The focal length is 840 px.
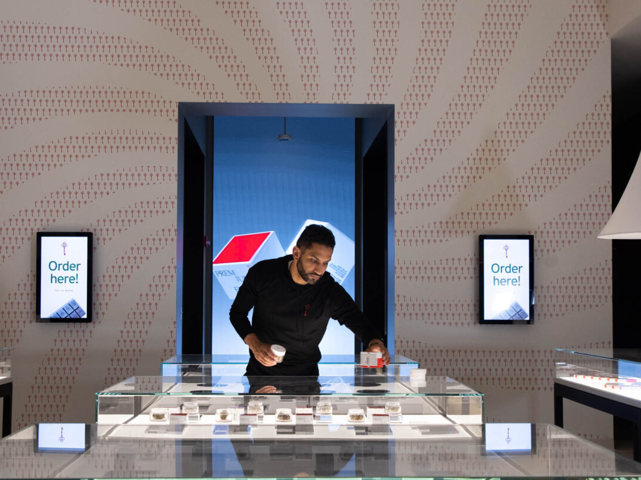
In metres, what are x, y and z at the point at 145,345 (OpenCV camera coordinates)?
(-1.44, 0.87, 6.87)

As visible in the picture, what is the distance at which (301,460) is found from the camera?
201cm

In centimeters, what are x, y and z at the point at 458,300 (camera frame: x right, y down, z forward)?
(115, 51, 703)

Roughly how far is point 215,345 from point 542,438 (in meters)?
7.87

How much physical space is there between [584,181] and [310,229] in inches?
133

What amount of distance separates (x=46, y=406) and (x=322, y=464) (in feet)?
17.8

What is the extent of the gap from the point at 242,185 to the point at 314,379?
21.7ft

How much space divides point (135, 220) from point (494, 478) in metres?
5.48

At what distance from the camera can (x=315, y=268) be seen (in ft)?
15.5

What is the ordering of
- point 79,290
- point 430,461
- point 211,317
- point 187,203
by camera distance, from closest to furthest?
point 430,461 → point 79,290 → point 187,203 → point 211,317

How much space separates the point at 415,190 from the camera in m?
7.08

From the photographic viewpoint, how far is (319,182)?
1016 cm

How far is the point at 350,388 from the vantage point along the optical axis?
3430 millimetres

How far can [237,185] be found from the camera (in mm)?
10136

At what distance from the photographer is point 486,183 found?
7.12 metres

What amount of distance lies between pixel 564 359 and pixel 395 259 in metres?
1.95

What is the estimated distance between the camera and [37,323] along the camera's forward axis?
6865 millimetres

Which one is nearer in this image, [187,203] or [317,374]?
[317,374]

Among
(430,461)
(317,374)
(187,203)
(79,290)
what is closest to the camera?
(430,461)

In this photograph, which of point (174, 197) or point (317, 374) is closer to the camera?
point (317, 374)

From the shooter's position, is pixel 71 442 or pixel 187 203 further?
pixel 187 203

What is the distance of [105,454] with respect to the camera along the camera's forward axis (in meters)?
2.06

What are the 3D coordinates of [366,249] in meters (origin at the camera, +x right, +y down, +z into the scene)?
(0.51, 0.11, 9.39)
